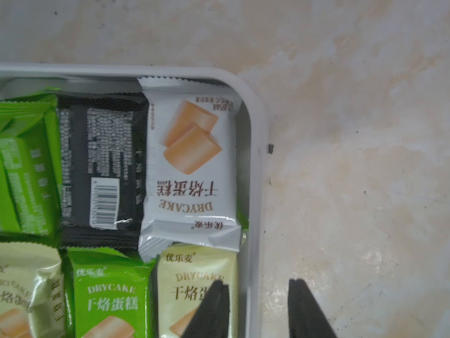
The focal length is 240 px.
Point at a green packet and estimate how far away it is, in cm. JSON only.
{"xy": [113, 297], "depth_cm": 13.3}
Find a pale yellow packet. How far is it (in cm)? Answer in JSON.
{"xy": [18, 273], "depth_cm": 12.8}
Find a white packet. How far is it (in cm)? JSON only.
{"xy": [189, 204], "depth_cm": 13.0}
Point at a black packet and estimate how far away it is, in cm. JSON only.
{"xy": [104, 121], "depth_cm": 12.4}
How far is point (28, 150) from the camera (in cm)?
12.2
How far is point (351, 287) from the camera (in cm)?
15.5
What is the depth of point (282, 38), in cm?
14.0
